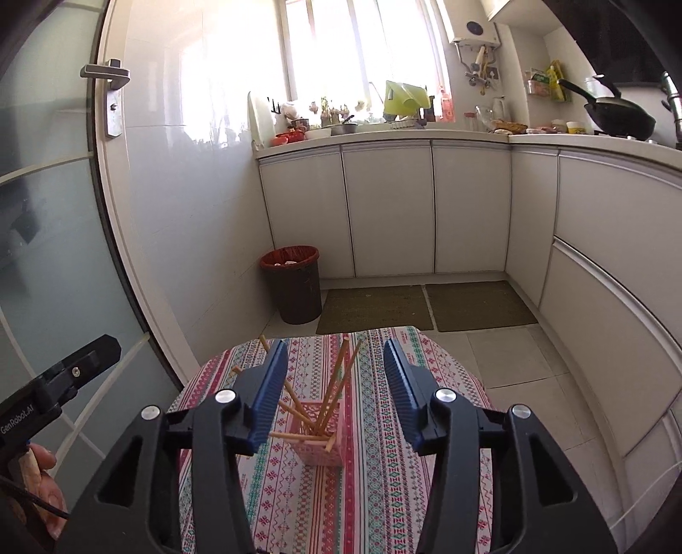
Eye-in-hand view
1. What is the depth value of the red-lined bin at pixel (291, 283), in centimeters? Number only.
108.3
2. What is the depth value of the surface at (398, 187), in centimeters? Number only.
109.4
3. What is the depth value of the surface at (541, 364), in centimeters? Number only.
70.5
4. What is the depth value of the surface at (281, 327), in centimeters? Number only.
117.0
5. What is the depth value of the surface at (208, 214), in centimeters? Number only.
77.3
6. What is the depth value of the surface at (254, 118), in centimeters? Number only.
102.8
